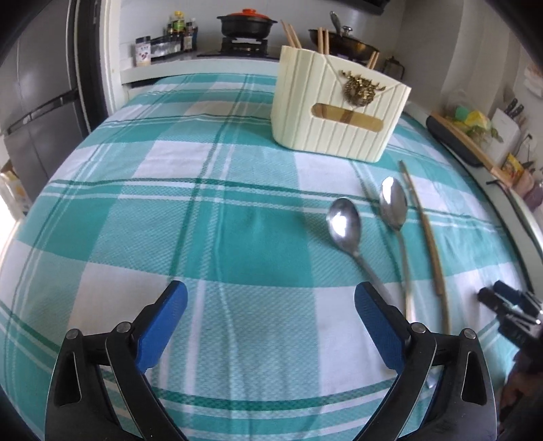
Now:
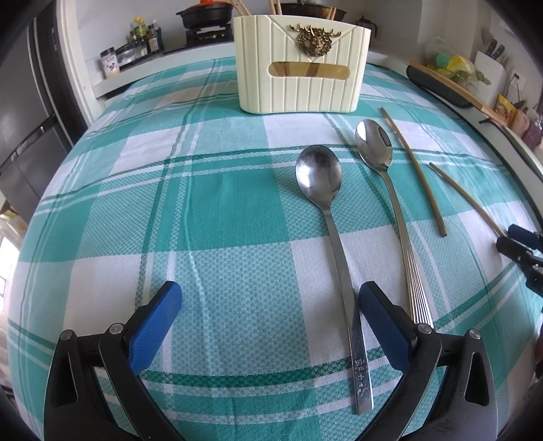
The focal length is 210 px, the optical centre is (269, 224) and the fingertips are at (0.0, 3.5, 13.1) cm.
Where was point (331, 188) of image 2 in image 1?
[355, 243]
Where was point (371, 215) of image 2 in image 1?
[383, 272]
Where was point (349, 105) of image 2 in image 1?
[374, 156]
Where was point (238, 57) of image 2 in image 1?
[284, 88]
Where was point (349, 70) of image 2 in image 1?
[383, 123]
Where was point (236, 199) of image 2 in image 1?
[267, 239]
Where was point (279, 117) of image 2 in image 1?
[309, 157]
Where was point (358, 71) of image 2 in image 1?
[391, 125]
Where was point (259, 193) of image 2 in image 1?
[289, 236]
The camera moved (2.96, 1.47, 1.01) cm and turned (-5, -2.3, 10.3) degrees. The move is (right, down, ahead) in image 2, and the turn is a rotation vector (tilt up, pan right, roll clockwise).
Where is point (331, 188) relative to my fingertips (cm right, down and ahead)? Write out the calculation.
In image 1: (355, 243)
Lens distortion: too large to triangulate
Estimated depth ≈ 14.4 cm
Right of the camera ≈ 4.4 cm
Down from the camera ≈ -2.6 cm
From the fingertips = (right, down, depth) - fingertips = (4.4, -2.6, 14.4) - (0.0, 3.5, 13.1) = (4.4, -6.1, 1.3) cm
Between the fingers? no
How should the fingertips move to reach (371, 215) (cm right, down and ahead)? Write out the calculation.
In image 1: (383, 272)
Lens distortion: too large to triangulate
Estimated depth ≈ 14.0 cm
Right of the camera ≈ 7.4 cm
Down from the camera ≈ -0.6 cm
From the fingertips = (right, down, depth) - fingertips = (7.4, -0.6, 14.0) - (0.0, 3.5, 13.1) = (7.4, -4.1, 0.9) cm
Between the fingers? no
